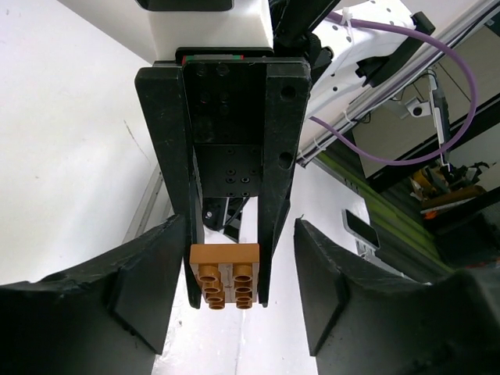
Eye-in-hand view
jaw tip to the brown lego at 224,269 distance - 0.02 meters.
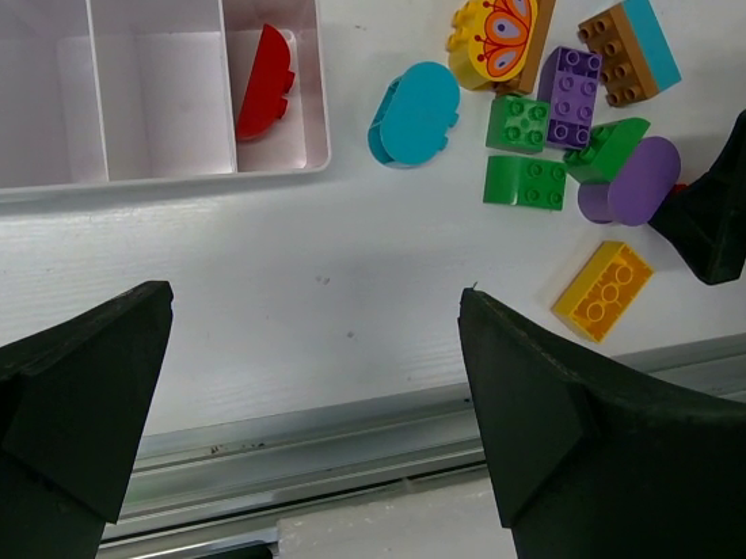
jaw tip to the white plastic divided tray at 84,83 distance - 0.23 meters.
